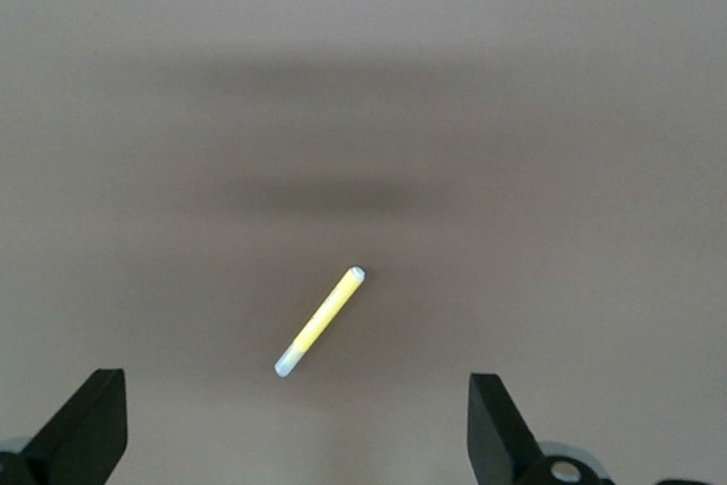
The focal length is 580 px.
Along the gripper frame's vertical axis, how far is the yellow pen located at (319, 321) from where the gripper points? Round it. 11 cm down
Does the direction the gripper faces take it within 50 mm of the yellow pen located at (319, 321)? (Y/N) N
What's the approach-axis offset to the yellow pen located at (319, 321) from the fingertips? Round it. 35 cm
